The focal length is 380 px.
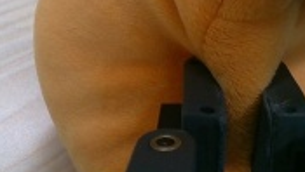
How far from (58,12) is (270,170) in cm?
6.4

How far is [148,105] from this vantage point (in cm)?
10.2

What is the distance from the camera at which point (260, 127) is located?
3.33 inches

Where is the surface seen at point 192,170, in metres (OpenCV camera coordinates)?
(0.007, 0.014, 0.065)

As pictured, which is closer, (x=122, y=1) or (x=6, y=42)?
(x=122, y=1)

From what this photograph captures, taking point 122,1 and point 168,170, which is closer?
point 168,170

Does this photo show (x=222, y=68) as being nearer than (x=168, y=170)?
No

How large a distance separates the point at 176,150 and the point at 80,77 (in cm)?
4.2

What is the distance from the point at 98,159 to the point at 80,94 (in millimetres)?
22

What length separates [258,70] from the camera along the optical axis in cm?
8.5

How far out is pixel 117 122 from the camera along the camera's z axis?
106 mm

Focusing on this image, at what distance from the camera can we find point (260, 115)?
8.5 centimetres

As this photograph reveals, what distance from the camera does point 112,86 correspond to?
0.333 feet

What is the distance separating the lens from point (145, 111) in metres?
0.103

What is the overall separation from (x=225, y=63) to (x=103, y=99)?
0.036 m

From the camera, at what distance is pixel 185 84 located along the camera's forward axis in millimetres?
88

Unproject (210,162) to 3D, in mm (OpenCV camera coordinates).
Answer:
(12, 16, 81)
